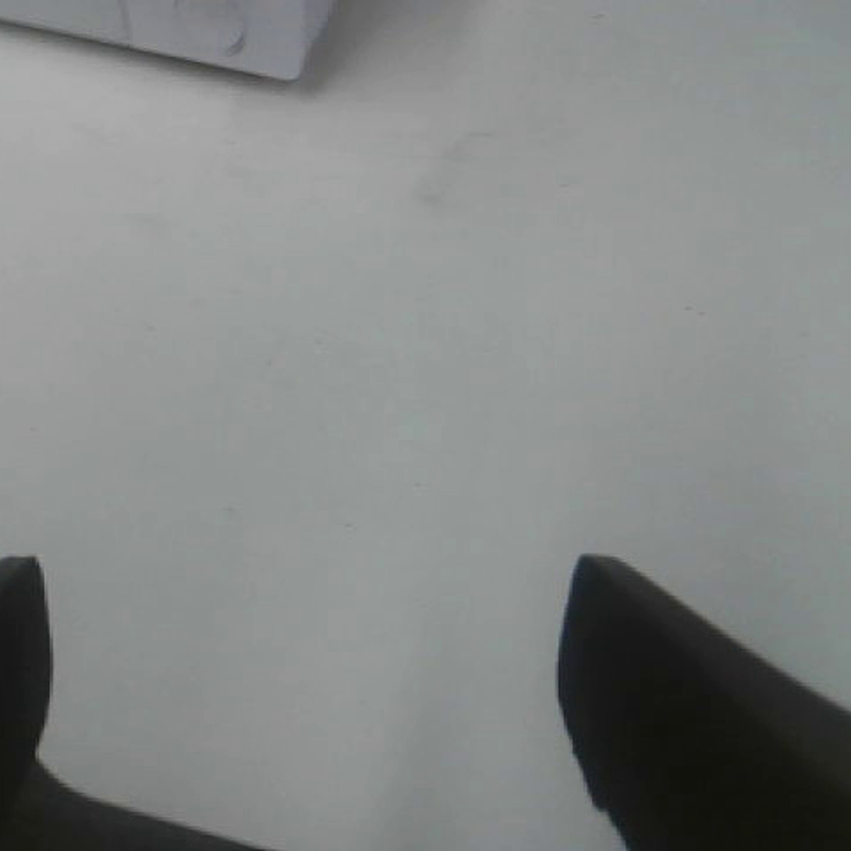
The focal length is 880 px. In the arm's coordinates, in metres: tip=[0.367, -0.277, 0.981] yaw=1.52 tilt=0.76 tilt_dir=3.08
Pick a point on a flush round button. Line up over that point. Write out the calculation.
Flush round button: pixel (226, 36)
Going straight down, the gripper lands at: (280, 710)
Offset right in the image ≈ -0.028 m
Offset up in the image ≈ 0.317 m
Image right, in the arm's axes = (cos(yaw), sin(yaw)) = (cos(1.52), sin(1.52)) = (0.051, 0.999)
Image up, in the arm's axes = (-sin(yaw), cos(yaw)) = (-0.999, 0.051)
Move = offset right * image right + offset up * image up = -0.028 * (0.051, 0.999) + 0.317 * (-0.999, 0.051) = (-0.318, -0.012) m
New position = tip + move = (0.367, -0.277) + (-0.318, -0.012) = (0.049, -0.289) m
Distance to move = sqrt((-0.318)^2 + (-0.012)^2) = 0.318 m
Lined up already (within 0.02 m)? 0.318 >= 0.02, so no
